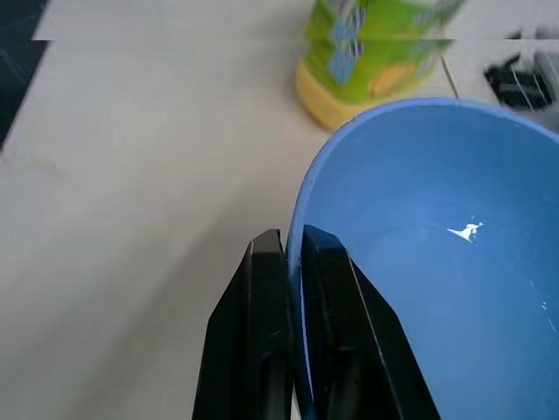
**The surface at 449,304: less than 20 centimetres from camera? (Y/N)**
Y

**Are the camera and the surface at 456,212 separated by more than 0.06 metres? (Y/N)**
Y

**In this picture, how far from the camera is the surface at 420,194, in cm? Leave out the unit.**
14.5

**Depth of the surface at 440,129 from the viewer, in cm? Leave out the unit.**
12.3

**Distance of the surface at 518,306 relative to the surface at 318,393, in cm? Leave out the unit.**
12.4

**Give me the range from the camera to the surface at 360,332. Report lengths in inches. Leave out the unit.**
2.4

